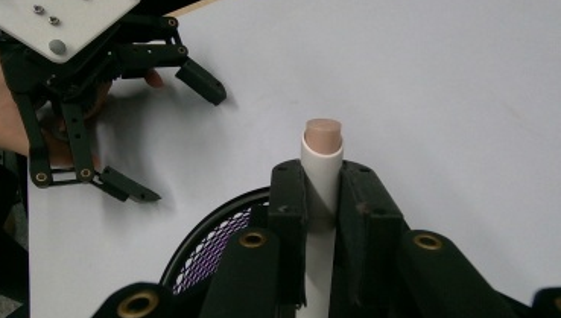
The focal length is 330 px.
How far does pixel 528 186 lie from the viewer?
8.11 inches

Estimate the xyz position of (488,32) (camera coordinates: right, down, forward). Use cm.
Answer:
(17.4, -10.5, 27.1)

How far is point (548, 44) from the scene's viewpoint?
0.838 feet

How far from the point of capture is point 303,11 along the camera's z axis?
32.6 cm

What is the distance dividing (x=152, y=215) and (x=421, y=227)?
185 millimetres

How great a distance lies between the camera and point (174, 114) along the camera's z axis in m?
0.29

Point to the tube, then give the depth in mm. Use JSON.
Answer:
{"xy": [323, 180], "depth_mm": 93}

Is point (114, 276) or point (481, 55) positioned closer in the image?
point (114, 276)

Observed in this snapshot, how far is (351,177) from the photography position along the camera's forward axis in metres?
0.09

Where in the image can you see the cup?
(216, 244)

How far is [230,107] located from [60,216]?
0.16 meters

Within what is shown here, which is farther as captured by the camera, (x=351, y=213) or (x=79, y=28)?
(x=79, y=28)

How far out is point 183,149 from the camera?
26.6 centimetres

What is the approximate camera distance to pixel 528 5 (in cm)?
27.6

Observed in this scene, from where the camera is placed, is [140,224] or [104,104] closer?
[140,224]

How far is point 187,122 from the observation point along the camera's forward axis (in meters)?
0.28

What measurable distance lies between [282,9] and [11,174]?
30.9 centimetres

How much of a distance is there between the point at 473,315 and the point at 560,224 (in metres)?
0.20

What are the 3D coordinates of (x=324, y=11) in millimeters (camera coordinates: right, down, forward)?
(43, -143, 321)
